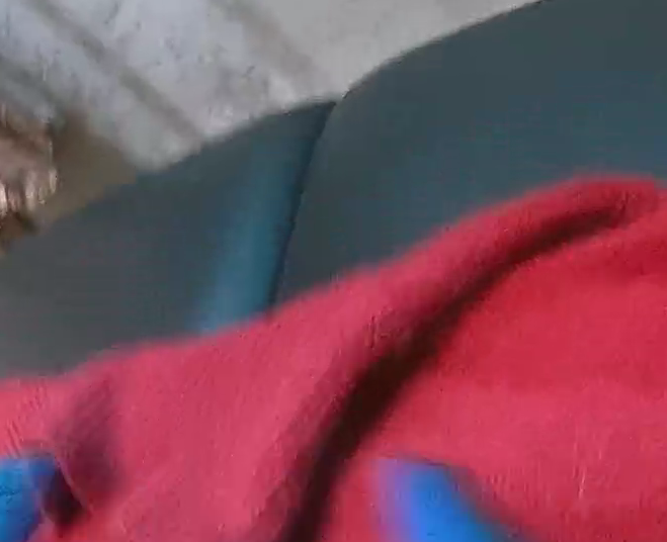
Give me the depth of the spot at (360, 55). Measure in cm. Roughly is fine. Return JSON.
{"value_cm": 55}
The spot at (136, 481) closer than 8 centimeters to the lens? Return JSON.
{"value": false}
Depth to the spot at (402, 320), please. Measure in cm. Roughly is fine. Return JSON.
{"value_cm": 16}
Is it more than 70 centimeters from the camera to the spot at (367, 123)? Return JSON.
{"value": false}
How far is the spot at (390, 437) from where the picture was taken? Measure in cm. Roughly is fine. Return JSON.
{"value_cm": 15}
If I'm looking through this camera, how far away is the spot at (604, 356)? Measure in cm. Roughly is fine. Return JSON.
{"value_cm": 14}
